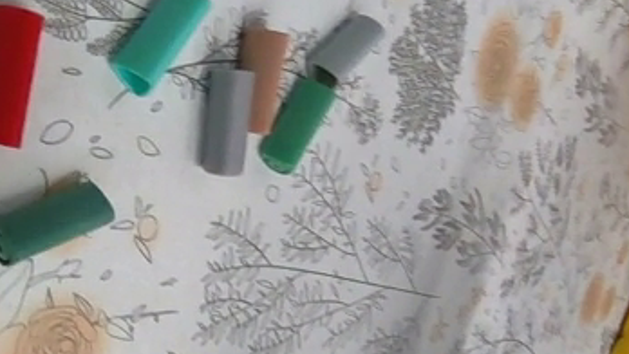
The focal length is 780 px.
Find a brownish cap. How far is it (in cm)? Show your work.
Pixel: (264, 44)
Opposite edges: (249, 124), (269, 30)
Span in pixels = √((269 - 249)² + (124 - 30)²) = 96 px
Physical span ≈ 2.7 cm
Distance from the camera = focal length × physical span / span in pixels = 780 × 2.7 / 96 = 21.9 cm
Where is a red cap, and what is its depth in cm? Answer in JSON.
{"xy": [15, 26], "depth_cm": 17.0}
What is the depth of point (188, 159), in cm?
22.9
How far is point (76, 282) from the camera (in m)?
0.212
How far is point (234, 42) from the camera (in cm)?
23.0
